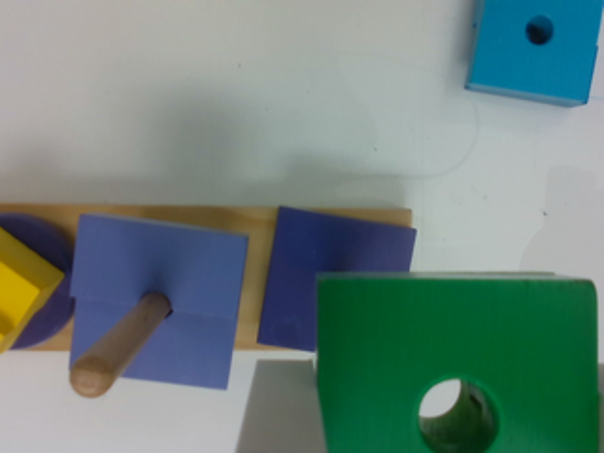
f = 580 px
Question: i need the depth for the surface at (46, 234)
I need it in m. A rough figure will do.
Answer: roughly 0.31m

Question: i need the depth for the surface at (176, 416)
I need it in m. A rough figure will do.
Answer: roughly 0.35m

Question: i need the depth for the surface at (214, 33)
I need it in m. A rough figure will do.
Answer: roughly 0.35m

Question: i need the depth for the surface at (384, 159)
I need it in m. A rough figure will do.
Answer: roughly 0.35m

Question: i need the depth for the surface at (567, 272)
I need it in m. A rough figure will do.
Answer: roughly 0.36m

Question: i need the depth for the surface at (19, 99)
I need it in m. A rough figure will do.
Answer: roughly 0.34m

